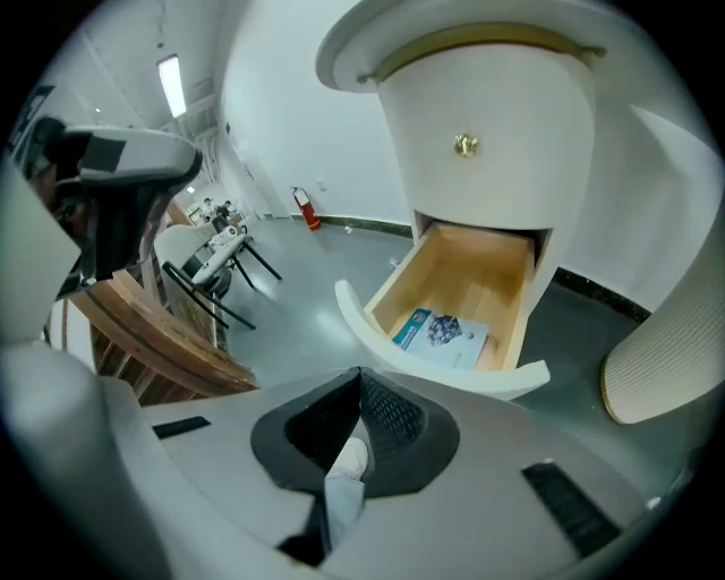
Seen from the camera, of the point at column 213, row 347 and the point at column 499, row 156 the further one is the point at column 213, row 347.
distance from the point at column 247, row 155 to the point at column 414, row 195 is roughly 294.1 centimetres
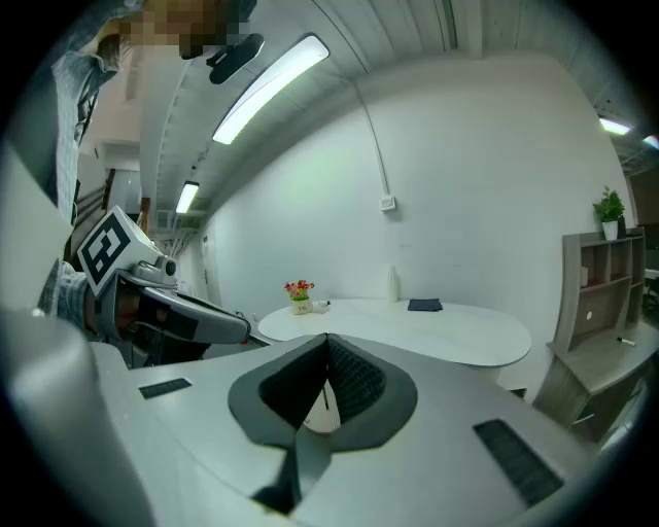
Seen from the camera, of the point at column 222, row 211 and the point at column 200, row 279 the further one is the point at column 200, row 279.
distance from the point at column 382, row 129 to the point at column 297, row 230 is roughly 100.2 centimetres
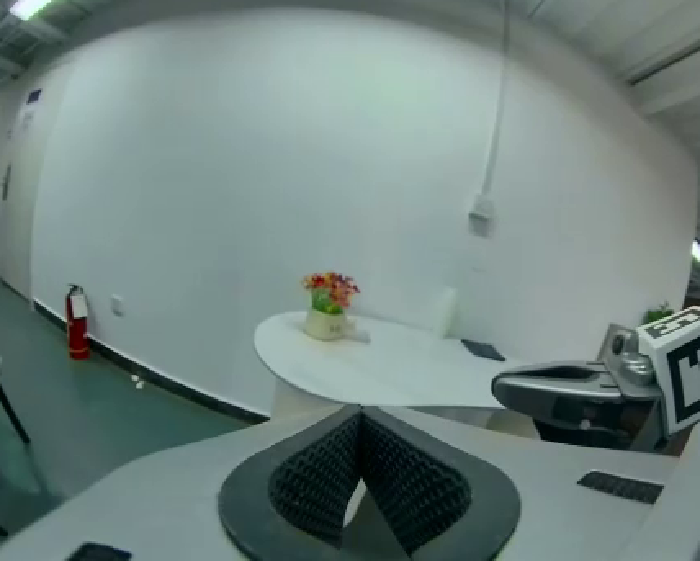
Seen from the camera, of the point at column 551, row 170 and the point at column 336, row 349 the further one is the point at column 551, row 170.
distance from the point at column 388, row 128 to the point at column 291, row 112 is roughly 42.2 centimetres
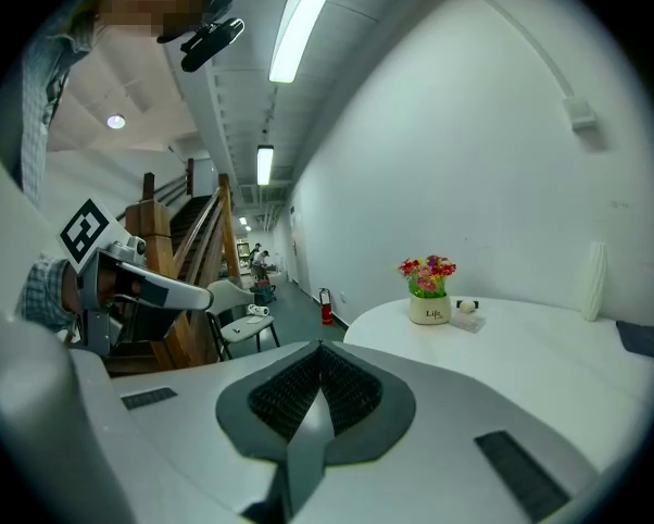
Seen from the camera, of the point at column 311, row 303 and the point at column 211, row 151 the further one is the point at column 311, row 303.
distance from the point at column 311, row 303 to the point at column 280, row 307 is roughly 53.0 centimetres
